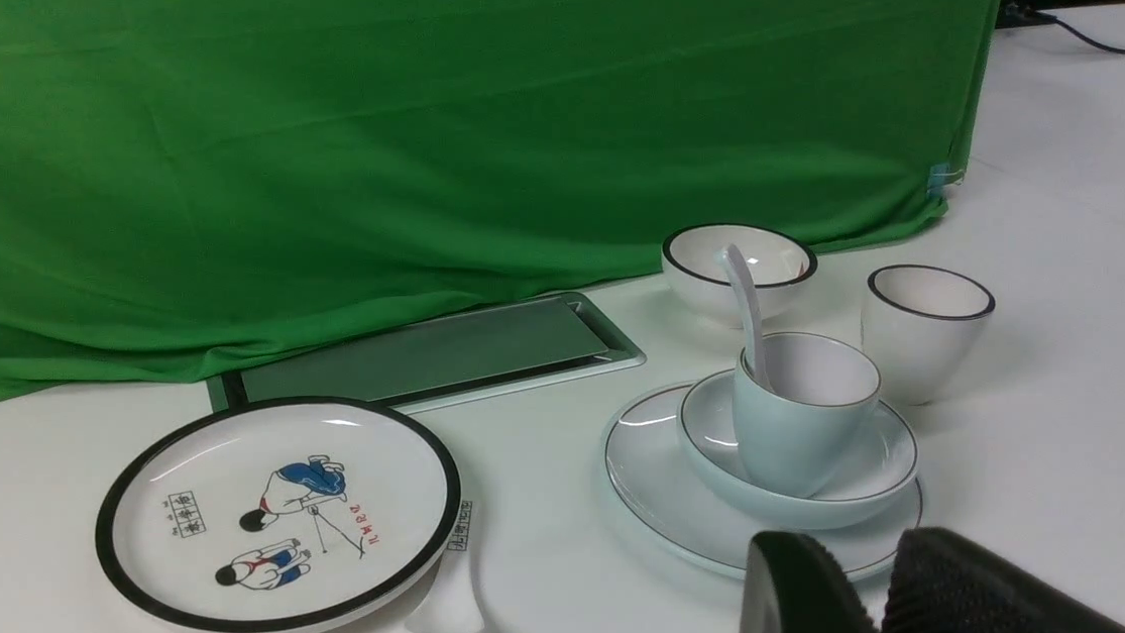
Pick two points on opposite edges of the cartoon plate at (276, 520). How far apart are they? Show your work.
True size: about 18.5 cm
Edge pixels: (102, 565), (457, 474)
Size in pixels = sqrt((457 - 102)^2 + (565 - 474)^2) = 366 px
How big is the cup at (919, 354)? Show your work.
True size: about 9.4 cm
Edge pixels: (911, 403), (936, 267)
Size in pixels = sqrt((936 - 911)^2 + (403 - 267)^2) = 138 px
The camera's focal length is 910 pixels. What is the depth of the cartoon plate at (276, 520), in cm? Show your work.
Distance from the camera = focal length * true size / size in pixels = 910 * 18.5 / 366 = 46.0 cm
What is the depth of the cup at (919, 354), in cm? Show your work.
Distance from the camera = focal length * true size / size in pixels = 910 * 9.4 / 138 = 62.0 cm
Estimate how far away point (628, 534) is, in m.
0.51
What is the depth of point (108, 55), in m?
0.55
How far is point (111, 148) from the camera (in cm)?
57.3
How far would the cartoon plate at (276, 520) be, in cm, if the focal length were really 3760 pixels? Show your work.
Distance from the camera = focal length * true size / size in pixels = 3760 * 18.5 / 366 = 190.1 cm
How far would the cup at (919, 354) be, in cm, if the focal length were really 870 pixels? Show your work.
Distance from the camera = focal length * true size / size in pixels = 870 * 9.4 / 138 = 59.3 cm
